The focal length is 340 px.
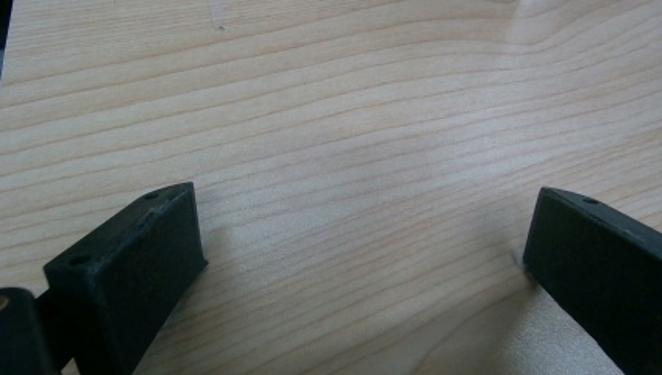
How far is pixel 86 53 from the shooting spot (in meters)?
0.129

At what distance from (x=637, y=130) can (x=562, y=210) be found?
7.4 centimetres

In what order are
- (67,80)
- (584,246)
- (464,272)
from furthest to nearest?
(67,80)
(464,272)
(584,246)

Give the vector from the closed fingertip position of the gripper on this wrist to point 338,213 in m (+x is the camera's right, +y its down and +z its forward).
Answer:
(-0.007, 0.000, -0.010)

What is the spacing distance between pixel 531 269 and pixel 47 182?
14.9 centimetres

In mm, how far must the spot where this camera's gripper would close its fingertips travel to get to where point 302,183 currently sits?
21

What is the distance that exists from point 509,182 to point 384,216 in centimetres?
4.3

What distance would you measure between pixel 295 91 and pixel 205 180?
4.5cm

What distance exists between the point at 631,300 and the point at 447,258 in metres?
0.043

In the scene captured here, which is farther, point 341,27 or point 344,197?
point 341,27

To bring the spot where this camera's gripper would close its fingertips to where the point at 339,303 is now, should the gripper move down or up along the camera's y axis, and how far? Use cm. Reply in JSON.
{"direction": "down", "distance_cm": 2.4}

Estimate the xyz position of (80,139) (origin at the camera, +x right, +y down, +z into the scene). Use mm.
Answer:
(-85, -16, 113)

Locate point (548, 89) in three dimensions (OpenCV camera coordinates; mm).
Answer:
(81, -36, 125)

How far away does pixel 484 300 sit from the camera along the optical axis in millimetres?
93

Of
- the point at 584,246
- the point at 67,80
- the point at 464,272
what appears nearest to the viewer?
the point at 584,246

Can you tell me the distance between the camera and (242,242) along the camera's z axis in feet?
0.327

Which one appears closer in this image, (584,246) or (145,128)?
(584,246)

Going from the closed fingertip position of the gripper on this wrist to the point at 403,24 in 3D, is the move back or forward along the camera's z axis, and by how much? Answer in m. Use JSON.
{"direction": "forward", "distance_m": 0.025}

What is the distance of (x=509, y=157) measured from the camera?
4.44 inches

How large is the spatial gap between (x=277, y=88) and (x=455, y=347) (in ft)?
0.330

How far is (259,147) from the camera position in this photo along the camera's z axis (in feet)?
0.372

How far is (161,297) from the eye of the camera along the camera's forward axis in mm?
69

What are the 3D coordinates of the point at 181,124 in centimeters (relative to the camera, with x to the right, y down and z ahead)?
(-5.2, -2.2, 11.7)

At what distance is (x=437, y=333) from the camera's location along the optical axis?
90 millimetres

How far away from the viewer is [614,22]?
140 millimetres

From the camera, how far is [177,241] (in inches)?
2.89
